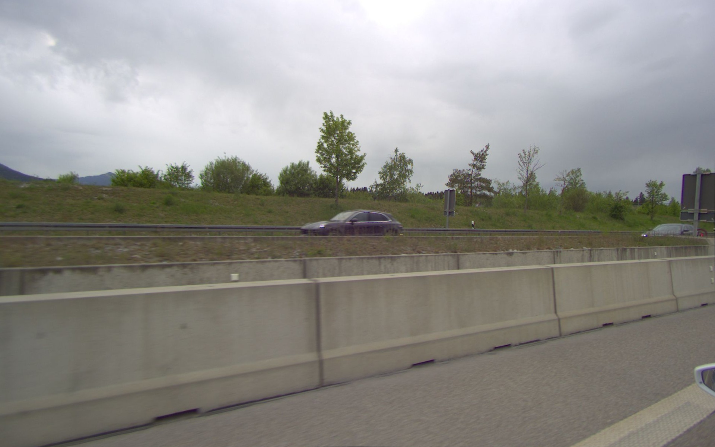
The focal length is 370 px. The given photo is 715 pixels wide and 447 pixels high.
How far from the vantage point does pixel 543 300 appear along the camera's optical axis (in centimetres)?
494

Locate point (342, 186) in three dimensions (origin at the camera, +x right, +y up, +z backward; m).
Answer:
(-1.74, 3.67, -35.43)

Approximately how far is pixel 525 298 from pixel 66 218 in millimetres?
21690

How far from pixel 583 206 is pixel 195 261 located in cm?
6683

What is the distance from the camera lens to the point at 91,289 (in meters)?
4.53

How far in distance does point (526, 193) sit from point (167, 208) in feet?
170

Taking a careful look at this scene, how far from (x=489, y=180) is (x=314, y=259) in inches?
1693

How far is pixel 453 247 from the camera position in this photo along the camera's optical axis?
8.57 m

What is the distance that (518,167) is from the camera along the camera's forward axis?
4284 cm

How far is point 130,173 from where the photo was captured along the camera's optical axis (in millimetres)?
26868

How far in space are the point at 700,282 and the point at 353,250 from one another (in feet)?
23.1

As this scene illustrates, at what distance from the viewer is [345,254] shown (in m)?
7.03

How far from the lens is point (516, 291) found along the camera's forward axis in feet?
15.3

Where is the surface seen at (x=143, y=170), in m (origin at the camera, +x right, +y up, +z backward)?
(-16.25, 4.01, -27.45)

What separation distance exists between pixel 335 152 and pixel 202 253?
22.3m

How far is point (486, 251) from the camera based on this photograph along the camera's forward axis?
350 inches

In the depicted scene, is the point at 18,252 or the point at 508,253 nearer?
the point at 18,252

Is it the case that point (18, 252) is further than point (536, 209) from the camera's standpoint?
No

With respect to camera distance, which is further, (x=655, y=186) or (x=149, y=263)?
(x=655, y=186)

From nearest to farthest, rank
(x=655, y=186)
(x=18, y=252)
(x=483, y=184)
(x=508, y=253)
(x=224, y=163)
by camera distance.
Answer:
(x=18, y=252), (x=508, y=253), (x=224, y=163), (x=483, y=184), (x=655, y=186)

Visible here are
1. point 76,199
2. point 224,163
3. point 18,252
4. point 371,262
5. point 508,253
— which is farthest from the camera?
point 224,163

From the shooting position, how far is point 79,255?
5.08 meters

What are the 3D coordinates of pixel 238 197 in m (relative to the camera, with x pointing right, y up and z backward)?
(-8.87, 2.00, -26.74)
